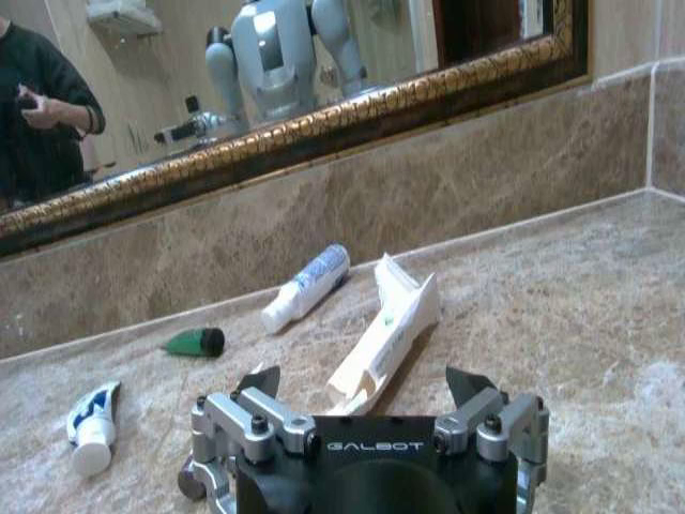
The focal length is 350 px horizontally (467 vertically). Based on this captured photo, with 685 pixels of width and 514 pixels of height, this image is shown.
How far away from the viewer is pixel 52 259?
1.846 ft

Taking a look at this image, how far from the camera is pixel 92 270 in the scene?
22.05 inches

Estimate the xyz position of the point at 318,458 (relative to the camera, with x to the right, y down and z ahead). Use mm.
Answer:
(-9, 51, 120)

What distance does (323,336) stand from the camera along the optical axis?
39.4 cm

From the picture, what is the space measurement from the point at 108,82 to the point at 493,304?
101.16 inches

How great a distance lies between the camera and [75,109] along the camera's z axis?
1.393m

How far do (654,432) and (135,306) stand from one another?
64.0 centimetres

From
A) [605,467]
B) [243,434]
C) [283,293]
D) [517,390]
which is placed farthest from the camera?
[283,293]

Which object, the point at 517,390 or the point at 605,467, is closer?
the point at 605,467

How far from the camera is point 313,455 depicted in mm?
120

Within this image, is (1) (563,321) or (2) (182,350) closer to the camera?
(1) (563,321)

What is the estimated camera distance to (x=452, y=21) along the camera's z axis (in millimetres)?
1431

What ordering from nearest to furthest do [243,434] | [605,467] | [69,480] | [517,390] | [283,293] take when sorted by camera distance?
[243,434] → [605,467] → [517,390] → [69,480] → [283,293]

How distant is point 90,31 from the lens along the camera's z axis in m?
2.059

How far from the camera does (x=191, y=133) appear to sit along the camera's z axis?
1.102 m

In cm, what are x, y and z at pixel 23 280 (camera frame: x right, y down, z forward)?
(-53.5, 2.2, 57.5)

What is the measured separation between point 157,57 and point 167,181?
2592 mm

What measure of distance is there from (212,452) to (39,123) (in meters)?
1.666

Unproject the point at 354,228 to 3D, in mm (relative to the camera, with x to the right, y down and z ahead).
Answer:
(13, -37, 510)

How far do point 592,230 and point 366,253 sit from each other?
28.4cm

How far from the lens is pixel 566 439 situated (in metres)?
0.219

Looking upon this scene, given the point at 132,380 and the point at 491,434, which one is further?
the point at 132,380

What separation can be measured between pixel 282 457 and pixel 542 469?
0.120m
